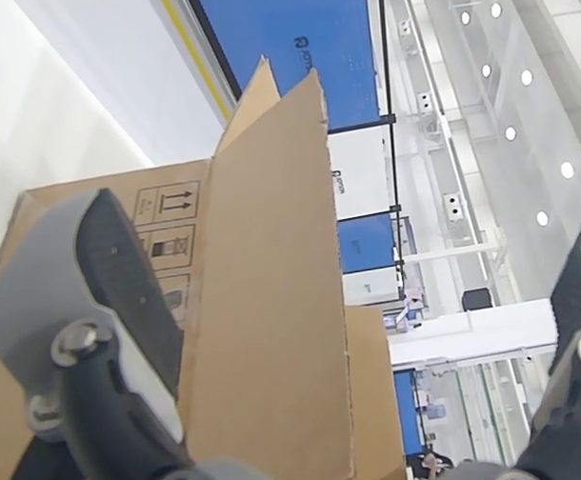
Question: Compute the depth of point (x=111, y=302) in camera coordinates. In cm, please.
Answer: 9.6

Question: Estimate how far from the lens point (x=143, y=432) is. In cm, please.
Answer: 7.7

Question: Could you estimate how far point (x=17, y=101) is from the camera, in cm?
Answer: 39.8

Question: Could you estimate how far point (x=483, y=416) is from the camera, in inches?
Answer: 247.2

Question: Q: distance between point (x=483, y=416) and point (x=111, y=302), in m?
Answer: 7.206

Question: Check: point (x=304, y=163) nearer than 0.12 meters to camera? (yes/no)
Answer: no

